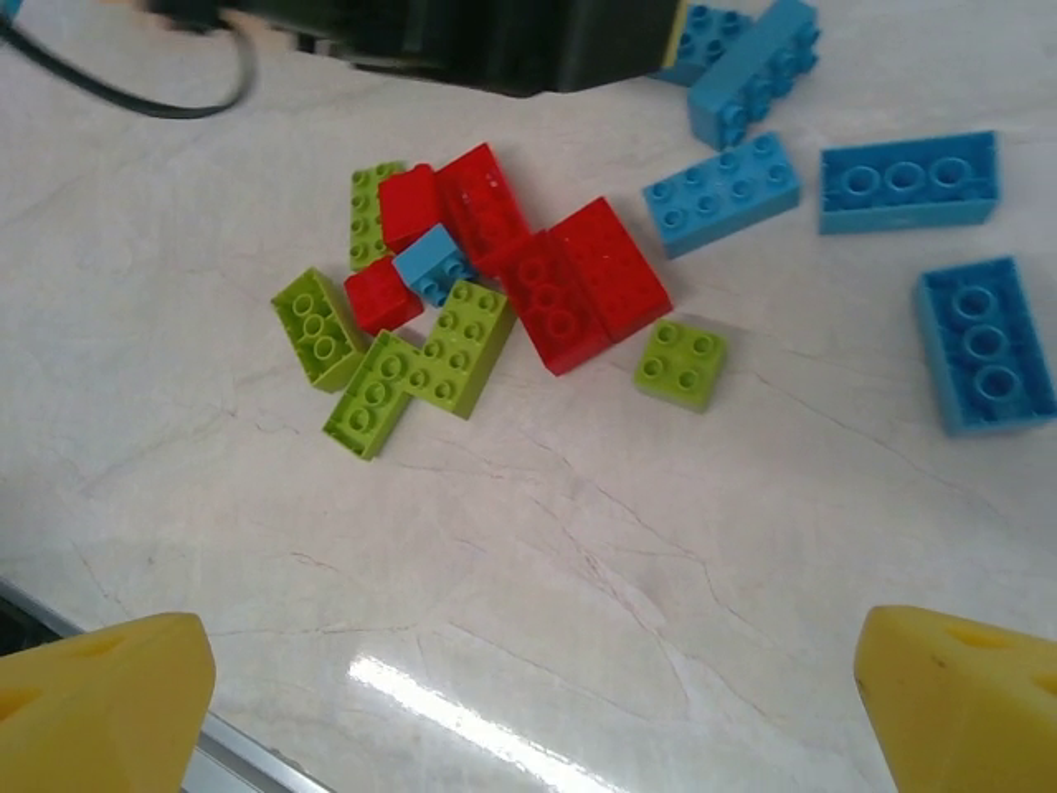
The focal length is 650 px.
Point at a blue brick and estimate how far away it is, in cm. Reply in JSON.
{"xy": [975, 314], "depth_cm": 24.9}
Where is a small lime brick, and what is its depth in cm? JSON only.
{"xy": [681, 364], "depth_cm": 28.0}
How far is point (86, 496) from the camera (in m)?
0.412
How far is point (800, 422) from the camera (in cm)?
27.5
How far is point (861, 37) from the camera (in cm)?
30.7
